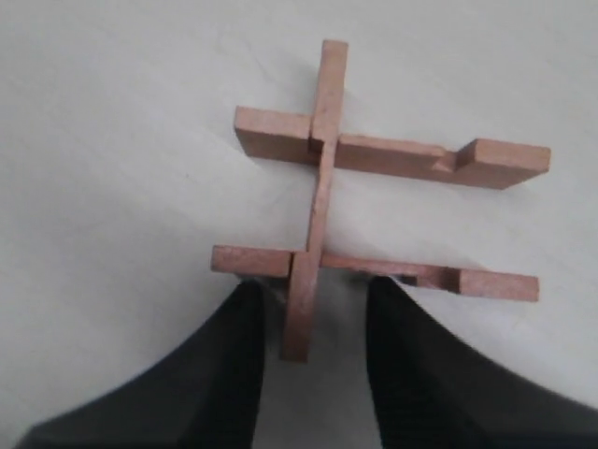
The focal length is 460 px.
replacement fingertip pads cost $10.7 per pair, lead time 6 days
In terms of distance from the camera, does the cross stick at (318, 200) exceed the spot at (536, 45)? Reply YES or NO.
NO

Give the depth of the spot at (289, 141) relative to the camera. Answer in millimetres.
107 mm

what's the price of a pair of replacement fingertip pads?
$10.7

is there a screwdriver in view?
no

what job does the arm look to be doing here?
assembling interlocking notched pieces

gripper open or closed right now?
open

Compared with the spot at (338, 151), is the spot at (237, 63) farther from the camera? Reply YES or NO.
YES

